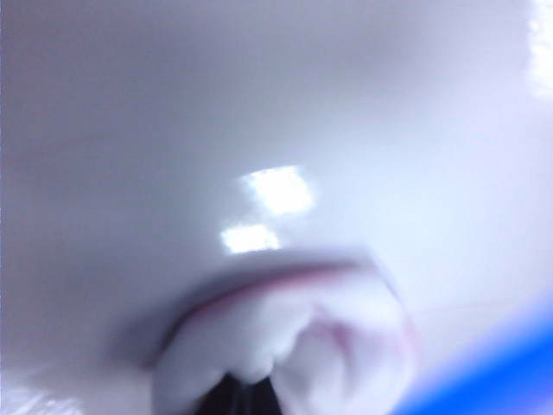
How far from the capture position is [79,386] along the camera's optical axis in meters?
0.102

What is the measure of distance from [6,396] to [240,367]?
0.188 ft

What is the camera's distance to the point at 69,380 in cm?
10.0

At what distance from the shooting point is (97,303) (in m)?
0.092

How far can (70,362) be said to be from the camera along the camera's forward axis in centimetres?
9.7

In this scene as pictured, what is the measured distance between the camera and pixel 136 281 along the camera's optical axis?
93 millimetres

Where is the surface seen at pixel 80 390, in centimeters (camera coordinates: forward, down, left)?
(10.3, 4.7, 5.3)

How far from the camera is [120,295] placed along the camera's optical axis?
0.093 metres

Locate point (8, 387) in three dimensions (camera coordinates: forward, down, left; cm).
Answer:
(9.4, 4.3, 6.6)

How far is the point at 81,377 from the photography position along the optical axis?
10.1 centimetres

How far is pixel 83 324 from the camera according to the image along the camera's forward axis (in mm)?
94

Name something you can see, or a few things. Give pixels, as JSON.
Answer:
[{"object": "crumpled wet wipes", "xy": [294, 341]}, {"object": "table", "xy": [173, 130]}]
